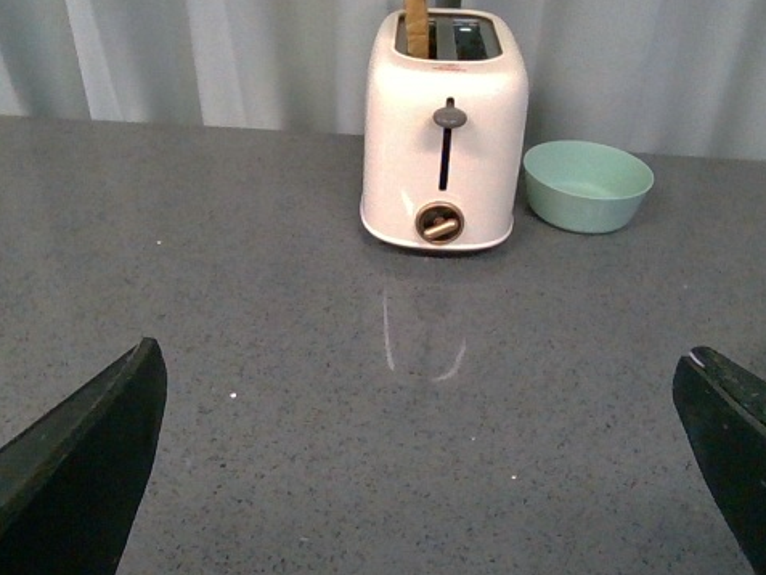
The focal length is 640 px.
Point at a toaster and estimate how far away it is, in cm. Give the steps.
Position in the image: (445, 113)
Edge pixels: (364, 125), (522, 134)
Apparent size = √((522 - 364)² + (134 - 125)²) = 158 px
True size ≈ 12.4 cm
Distance = focal length × true size / apparent size = 640 × 12.4 / 158 = 50.2 cm
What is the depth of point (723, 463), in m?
0.088
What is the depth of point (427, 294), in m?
0.515
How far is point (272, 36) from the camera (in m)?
0.732
